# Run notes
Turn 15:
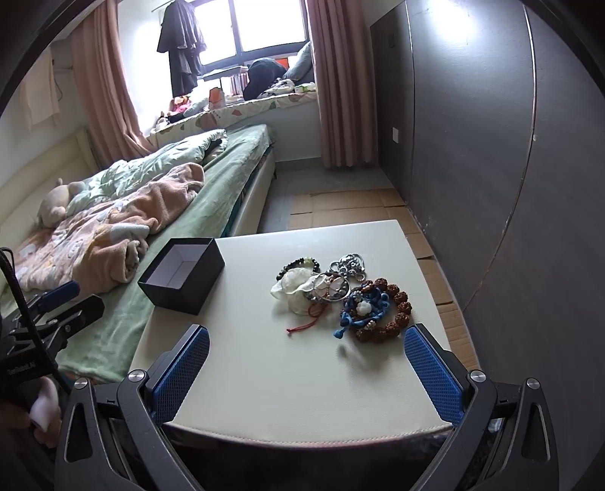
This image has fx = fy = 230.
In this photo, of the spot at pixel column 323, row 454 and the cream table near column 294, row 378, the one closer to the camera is the spot at pixel column 323, row 454.
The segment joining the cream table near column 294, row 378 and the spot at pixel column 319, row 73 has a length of 164 cm.
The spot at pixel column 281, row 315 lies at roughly 31 cm from the camera.
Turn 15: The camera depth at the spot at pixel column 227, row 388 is 23 cm.
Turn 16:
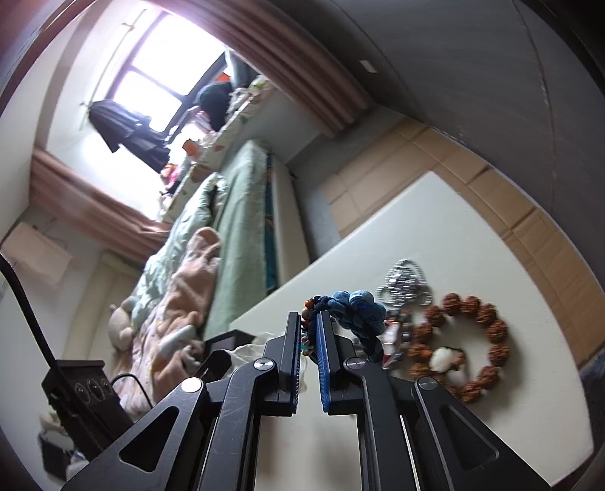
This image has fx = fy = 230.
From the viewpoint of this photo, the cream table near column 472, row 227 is 18 cm away.
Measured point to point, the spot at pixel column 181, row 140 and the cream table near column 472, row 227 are 212 cm apart.
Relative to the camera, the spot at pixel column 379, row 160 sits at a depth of 106 cm.
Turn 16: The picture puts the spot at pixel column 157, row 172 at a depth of 182 cm.
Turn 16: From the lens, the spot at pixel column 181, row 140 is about 160 cm away.
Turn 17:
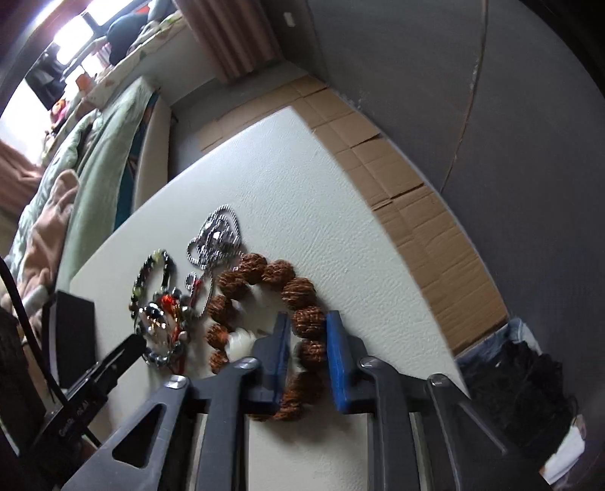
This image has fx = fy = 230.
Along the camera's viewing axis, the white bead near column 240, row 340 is 12 cm out.
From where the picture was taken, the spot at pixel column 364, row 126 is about 73 cm away.
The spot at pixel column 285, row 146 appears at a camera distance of 18 cm.
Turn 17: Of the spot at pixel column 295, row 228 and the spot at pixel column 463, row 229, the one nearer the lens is the spot at pixel column 295, row 228.
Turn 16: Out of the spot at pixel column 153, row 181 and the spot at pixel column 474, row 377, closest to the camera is the spot at pixel column 474, row 377.
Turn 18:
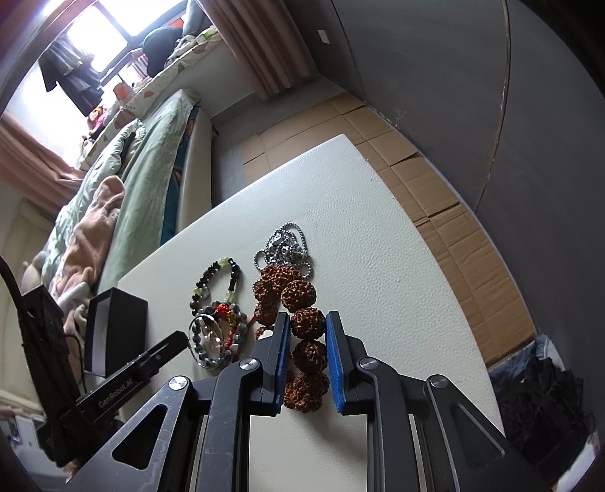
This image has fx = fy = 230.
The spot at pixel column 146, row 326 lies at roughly 25 cm from the camera.
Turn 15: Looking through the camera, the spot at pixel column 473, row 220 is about 60 cm away.
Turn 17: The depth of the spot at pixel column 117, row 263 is 20 cm.
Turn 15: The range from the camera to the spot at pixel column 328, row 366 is 24 cm.
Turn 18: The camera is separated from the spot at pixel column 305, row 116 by 106 cm.
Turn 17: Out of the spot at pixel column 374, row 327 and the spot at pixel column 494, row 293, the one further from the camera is the spot at pixel column 494, row 293.
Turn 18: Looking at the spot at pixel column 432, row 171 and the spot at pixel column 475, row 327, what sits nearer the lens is the spot at pixel column 475, row 327.
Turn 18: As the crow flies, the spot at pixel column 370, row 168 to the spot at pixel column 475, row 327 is 50 cm.
